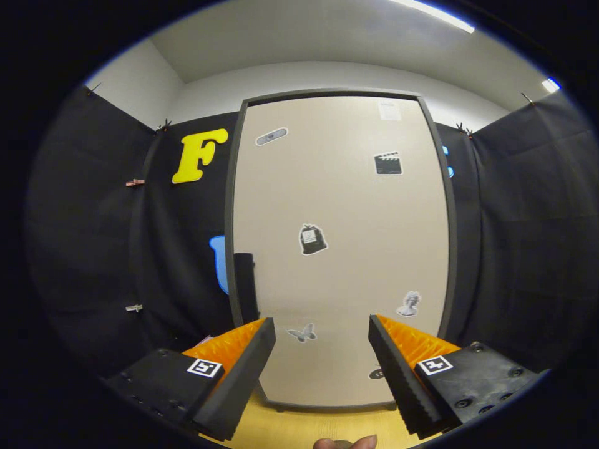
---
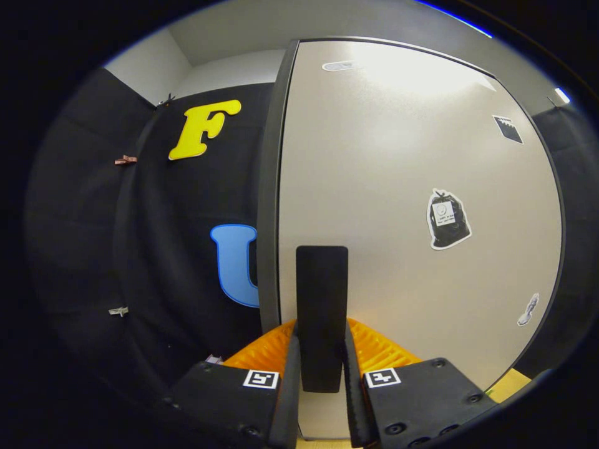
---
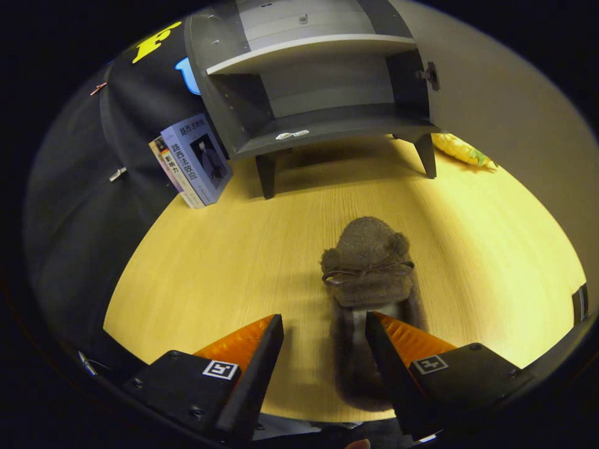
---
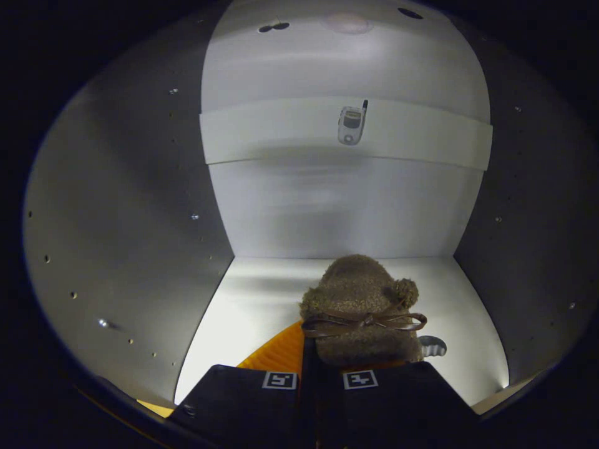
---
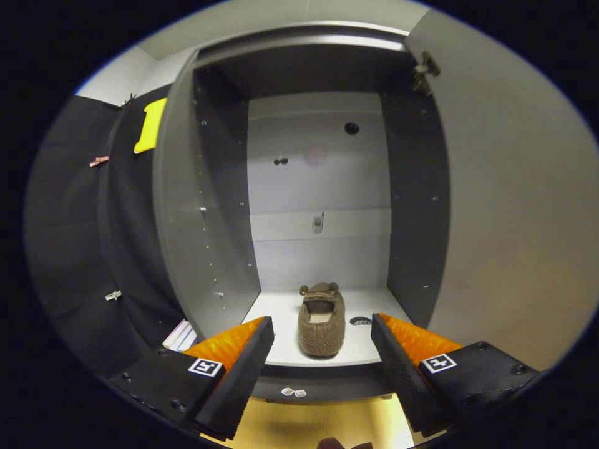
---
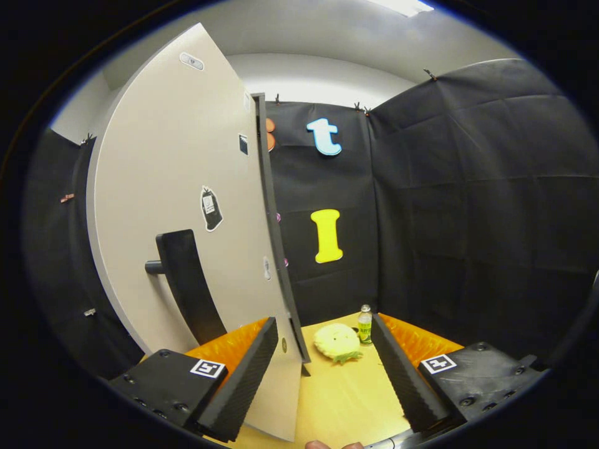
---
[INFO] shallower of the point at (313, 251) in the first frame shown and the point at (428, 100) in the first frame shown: The point at (313, 251) in the first frame shown.
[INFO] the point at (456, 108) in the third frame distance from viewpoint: 6.1 in.
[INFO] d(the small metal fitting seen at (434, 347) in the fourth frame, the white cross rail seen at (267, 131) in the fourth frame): 11.8 in.
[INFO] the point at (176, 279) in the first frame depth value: 31.5 in.
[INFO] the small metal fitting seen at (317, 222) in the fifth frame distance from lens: 19.2 in.
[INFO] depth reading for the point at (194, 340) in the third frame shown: 8.5 in.
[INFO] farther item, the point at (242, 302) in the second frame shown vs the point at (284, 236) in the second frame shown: The point at (242, 302) in the second frame shown.
